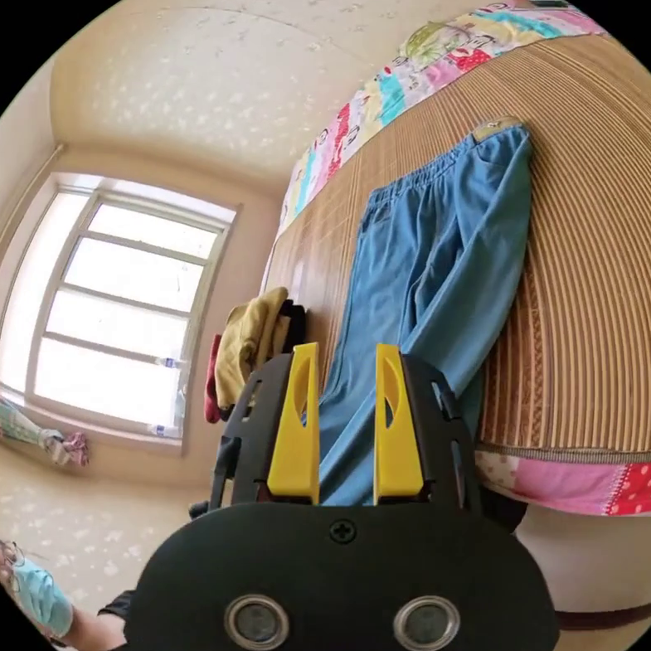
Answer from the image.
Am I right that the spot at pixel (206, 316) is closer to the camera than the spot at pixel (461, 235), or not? No
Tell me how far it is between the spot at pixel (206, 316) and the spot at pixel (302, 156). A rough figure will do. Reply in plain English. Roughly 130 centimetres in a straight line.
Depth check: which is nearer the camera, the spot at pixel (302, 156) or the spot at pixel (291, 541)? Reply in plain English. The spot at pixel (291, 541), I think.
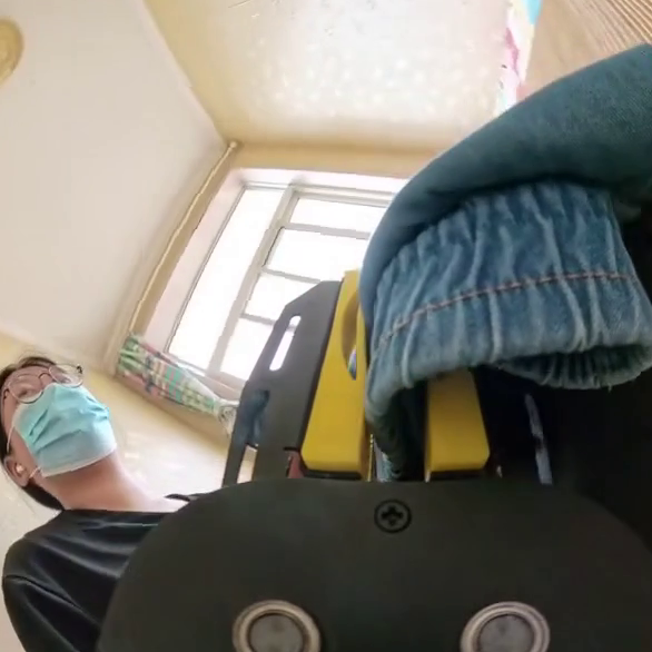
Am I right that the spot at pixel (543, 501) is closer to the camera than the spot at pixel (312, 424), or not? Yes
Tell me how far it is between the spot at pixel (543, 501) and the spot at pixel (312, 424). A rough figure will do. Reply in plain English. Roughly 5 centimetres in a straight line.
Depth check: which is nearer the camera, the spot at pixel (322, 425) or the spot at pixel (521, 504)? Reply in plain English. The spot at pixel (521, 504), I think.
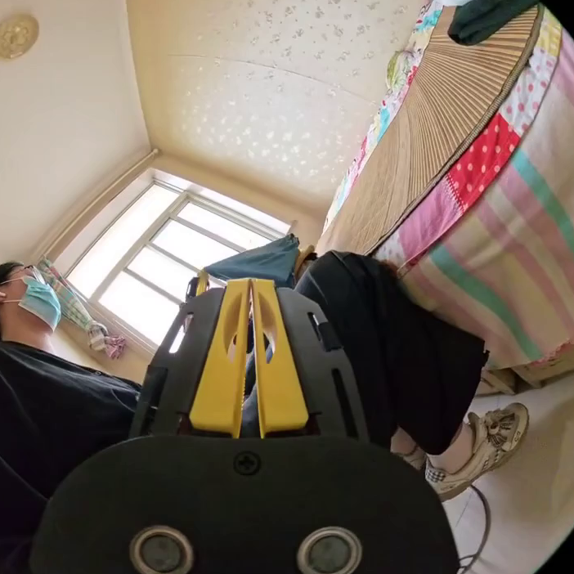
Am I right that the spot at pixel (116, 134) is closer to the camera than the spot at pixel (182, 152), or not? Yes
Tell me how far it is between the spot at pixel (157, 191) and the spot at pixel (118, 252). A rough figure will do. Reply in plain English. Roughly 96 centimetres in a straight line.
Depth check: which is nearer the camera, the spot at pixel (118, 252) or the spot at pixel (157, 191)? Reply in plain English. The spot at pixel (118, 252), I think.
